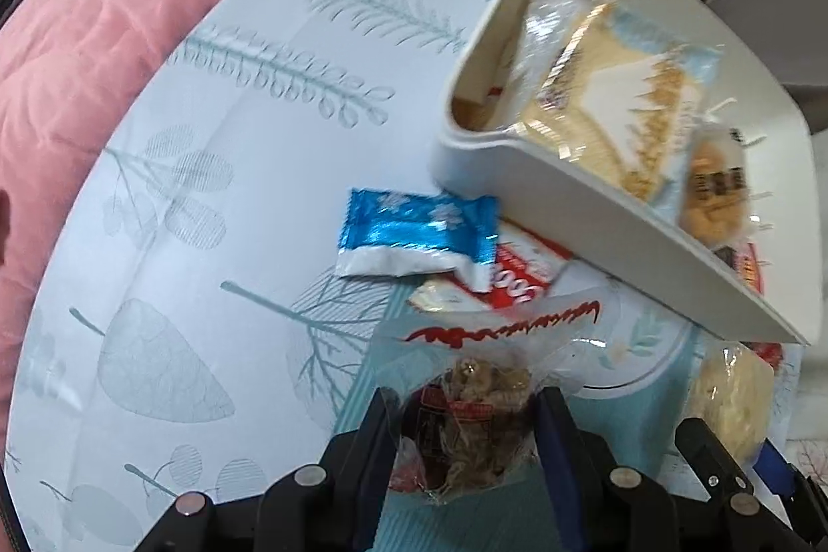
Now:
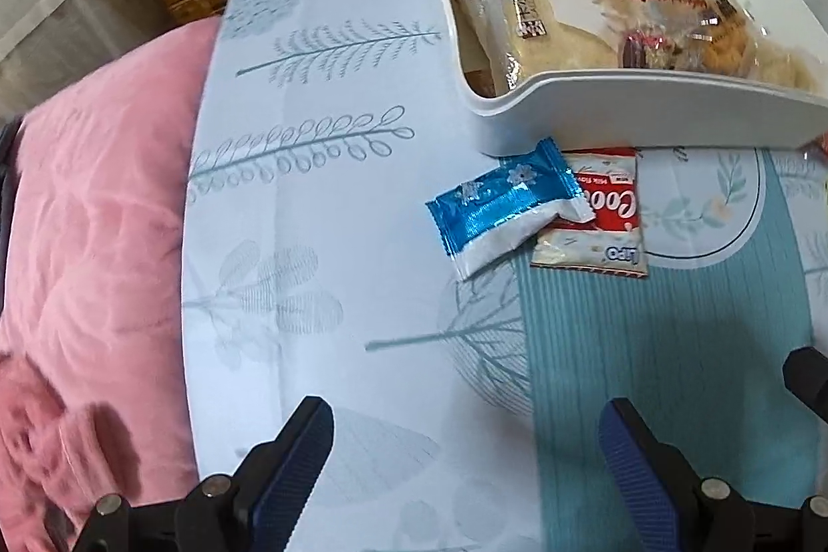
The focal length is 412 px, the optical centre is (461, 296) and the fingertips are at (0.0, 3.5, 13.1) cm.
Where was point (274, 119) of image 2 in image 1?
[284, 35]
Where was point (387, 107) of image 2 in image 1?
[380, 85]
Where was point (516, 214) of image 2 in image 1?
[418, 246]
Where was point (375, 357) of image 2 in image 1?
[225, 298]
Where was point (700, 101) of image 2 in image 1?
[659, 251]
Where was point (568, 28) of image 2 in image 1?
[588, 118]
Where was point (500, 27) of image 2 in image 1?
[529, 82]
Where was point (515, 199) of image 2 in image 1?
[426, 233]
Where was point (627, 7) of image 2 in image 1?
[660, 133]
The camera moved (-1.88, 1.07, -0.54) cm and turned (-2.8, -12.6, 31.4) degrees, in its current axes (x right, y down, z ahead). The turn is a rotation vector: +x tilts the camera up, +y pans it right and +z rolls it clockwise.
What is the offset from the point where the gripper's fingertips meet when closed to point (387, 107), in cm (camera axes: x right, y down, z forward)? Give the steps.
Match in image 1: (380, 85)
Lens distortion: too large to triangulate
Depth ~ 24.2 cm
Right of the camera ~ -4.7 cm
Down from the camera ~ -12.1 cm
From the fingertips = (right, down, depth) - fingertips = (-4.7, -12.1, 24.2) - (0.0, 3.5, 13.1) = (-4.7, -15.6, 11.1) cm
If I closed now, would that point be between the fingertips? no
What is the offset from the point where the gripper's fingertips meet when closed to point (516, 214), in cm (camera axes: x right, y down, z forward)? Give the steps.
Match in image 1: (418, 246)
Lens distortion: small
Without the rotation = (418, 246) rotated by (2.8, 12.6, -31.4) degrees = (479, 232)
Shift in x = 479 - 516 = -37 px
Pixels from centre = 479 - 461 = 18 px
Depth = (focal length * move right - pixels from centre * move ahead) / shift = (412 * (-1.88) - 18 * (-0.54)) / (-37) = (-774.56 - (-9.72)) / (-37) = -764.84 / (-37) = 20.7 cm
Right of the camera = (x - centre x) * depth / focal length = (516 - 461) * 20.7 / 412 = 2.8 cm
Down from the camera = (y - centre y) * depth / focal length = (214 - 296) * 20.7 / 412 = -4.1 cm
From the fingertips = (right, down, depth) - fingertips = (2.8, -4.1, 20.7) - (0.0, 3.5, 13.1) = (2.8, -7.6, 7.6) cm
If I closed now, would that point be between the fingertips? no
